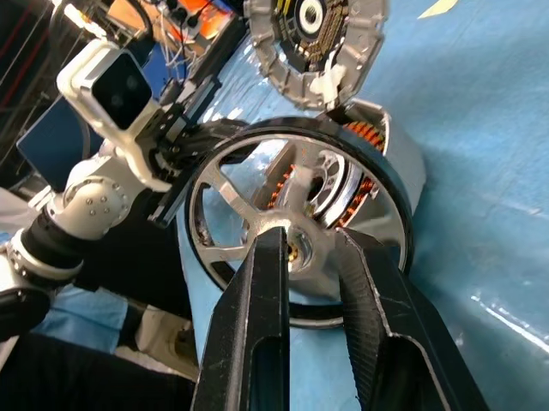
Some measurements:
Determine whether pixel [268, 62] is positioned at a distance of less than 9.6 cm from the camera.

No.

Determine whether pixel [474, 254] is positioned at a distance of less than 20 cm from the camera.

Yes.

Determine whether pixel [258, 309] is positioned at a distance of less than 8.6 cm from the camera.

Yes.

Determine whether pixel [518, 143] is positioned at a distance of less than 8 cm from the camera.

No.

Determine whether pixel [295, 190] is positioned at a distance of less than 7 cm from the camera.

No.

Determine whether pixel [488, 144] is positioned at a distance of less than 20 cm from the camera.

Yes.

